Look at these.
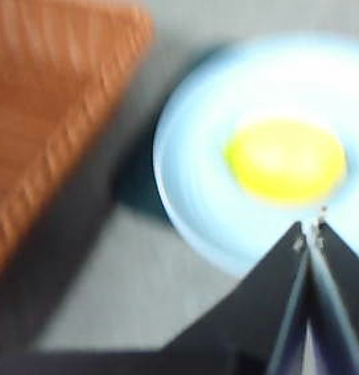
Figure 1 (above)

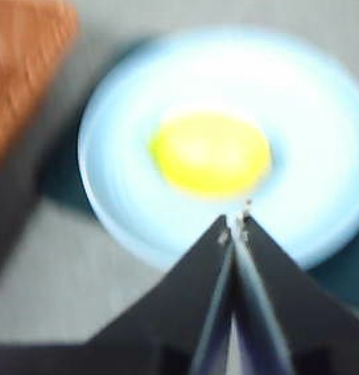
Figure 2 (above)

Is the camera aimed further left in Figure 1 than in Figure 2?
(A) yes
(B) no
(A)
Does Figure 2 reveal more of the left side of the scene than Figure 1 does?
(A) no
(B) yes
(A)
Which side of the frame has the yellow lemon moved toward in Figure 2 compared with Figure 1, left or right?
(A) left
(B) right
(A)
